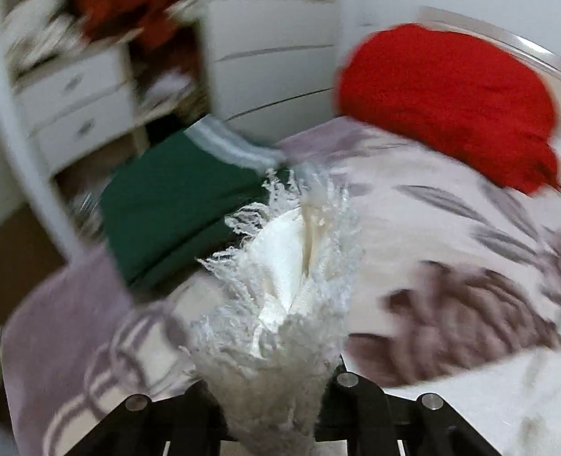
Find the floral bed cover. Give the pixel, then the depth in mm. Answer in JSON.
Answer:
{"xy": [481, 263], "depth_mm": 438}

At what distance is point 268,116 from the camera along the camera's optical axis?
1324mm

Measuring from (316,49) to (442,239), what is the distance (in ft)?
4.271

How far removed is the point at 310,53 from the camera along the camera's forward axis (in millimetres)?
1277

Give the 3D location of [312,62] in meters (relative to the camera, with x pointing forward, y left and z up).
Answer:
(1.328, -0.170, 0.919)

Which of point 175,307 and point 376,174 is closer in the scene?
point 175,307

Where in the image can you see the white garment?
(279, 300)

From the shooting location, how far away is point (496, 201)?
59.9 centimetres

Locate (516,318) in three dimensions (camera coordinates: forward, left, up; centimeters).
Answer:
(34.5, -43.1, -15.1)

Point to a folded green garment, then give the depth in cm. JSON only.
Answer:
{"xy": [171, 209], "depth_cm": 41.2}

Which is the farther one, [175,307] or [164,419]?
[175,307]

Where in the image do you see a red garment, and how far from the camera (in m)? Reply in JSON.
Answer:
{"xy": [451, 100], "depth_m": 0.698}

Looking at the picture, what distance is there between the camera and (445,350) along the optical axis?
1.038 ft

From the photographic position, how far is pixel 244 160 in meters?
0.471

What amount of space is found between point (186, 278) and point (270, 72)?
1126mm

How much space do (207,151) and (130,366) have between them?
39.1 centimetres

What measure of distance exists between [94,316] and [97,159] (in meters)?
0.830

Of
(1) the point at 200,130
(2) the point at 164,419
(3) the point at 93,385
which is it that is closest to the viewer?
(2) the point at 164,419

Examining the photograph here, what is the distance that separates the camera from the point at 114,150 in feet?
3.168

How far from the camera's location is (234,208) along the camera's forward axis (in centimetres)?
41.5

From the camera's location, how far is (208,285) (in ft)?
1.363
